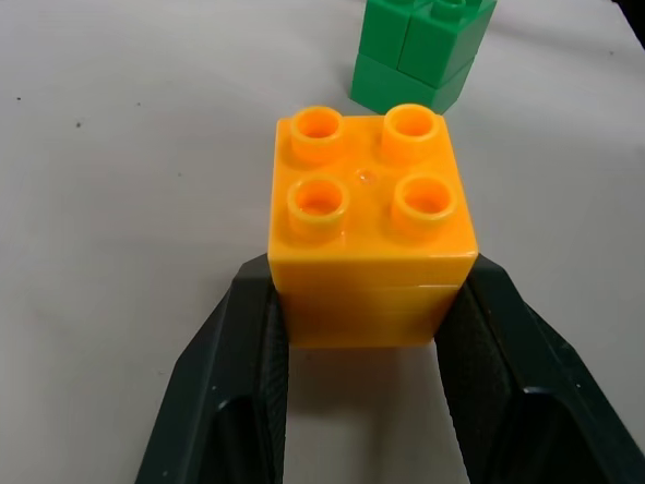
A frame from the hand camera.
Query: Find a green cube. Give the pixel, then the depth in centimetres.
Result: (422, 41), 12.7 cm
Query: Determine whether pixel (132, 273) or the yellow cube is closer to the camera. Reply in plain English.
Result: Between pixel (132, 273) and the yellow cube, the lens is nearest to the yellow cube.
